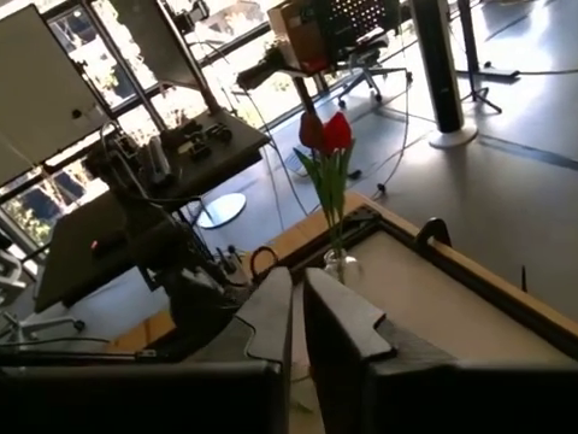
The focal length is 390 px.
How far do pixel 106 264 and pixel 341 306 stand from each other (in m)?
1.085

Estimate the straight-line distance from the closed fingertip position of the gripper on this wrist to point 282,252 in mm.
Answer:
746

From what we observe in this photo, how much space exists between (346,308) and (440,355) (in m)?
0.021

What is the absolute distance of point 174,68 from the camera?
3.532 feet

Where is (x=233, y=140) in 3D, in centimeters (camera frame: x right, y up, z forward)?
(-16.7, 22.6, 114.7)

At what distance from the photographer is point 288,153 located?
3.303m

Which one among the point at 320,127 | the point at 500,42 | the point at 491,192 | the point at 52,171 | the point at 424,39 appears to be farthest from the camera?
the point at 500,42

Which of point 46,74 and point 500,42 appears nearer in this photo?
point 46,74

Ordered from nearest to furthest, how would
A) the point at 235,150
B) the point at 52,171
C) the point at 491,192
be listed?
the point at 235,150 < the point at 491,192 < the point at 52,171

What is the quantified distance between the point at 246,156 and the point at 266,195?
1845 mm

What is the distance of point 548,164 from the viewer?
203.4 cm

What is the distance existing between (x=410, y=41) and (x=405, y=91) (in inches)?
19.00

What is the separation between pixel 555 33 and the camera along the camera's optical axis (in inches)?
122.63

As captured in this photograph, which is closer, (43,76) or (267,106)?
(43,76)

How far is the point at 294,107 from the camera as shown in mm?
3573

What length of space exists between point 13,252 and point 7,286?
50.8 cm

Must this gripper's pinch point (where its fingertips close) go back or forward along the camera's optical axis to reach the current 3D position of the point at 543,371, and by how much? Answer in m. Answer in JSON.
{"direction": "back", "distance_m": 0.072}

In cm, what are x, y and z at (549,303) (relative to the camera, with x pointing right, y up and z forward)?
(94.7, -31.5, 146.8)

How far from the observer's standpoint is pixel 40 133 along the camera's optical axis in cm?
278.4

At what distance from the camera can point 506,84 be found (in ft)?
9.232

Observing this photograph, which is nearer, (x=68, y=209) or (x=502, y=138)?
(x=502, y=138)

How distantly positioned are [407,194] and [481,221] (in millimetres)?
474

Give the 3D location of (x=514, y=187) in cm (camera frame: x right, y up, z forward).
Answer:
(112.0, 14.7, 200.0)

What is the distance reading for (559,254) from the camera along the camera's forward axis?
1608 mm

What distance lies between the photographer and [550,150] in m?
2.111

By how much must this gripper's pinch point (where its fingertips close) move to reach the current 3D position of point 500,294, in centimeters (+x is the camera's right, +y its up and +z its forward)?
(30.2, -9.5, 47.3)

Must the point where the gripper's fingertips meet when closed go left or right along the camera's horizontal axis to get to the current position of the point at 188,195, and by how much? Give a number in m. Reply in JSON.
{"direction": "left", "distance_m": 0.273}
